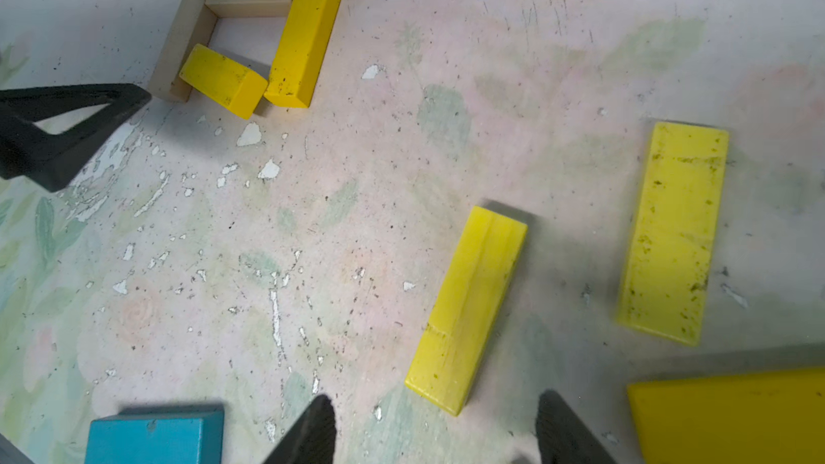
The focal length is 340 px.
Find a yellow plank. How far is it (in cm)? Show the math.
Location: (305, 38)
Endpoints: (282, 34), (326, 47)
Size in the image = √((326 - 282)² + (47 - 34)²) = 46 px
Real size ≈ 3.3 cm
Depth = focal length · real size / size in the image = 340 · 3.3 / 46 = 24.4 cm
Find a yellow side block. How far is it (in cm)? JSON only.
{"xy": [823, 419], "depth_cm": 12.3}
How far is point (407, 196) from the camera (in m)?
0.207
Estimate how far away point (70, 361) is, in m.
0.256
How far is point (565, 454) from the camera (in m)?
0.074
